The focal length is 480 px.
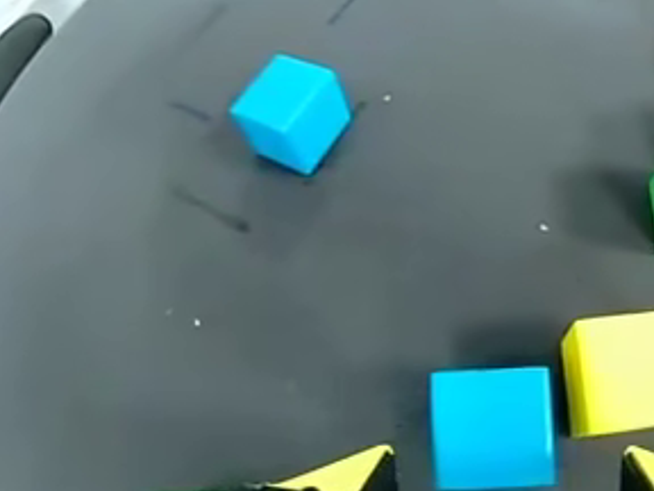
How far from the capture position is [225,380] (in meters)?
0.164

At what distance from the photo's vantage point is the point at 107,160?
0.776 ft

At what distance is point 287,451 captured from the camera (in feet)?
0.482

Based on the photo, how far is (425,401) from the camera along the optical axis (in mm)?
139

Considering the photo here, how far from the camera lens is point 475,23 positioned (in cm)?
19.6

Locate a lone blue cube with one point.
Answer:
[294,112]

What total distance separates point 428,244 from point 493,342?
0.131 ft

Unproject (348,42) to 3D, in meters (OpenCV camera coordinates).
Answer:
(0.004, -0.095, 0.213)

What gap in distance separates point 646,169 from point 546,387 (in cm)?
9.8

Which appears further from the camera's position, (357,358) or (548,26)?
(548,26)

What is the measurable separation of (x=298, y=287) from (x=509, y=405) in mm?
87

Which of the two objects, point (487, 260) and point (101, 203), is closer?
point (487, 260)

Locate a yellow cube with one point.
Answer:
[627, 369]

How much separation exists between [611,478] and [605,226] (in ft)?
0.277

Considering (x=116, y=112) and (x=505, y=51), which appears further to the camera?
(x=116, y=112)

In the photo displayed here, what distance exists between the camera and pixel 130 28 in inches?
11.57

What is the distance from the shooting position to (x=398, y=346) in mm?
148

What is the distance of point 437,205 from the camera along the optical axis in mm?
163

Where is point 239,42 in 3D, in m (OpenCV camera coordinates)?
(-0.054, -0.106, 0.240)
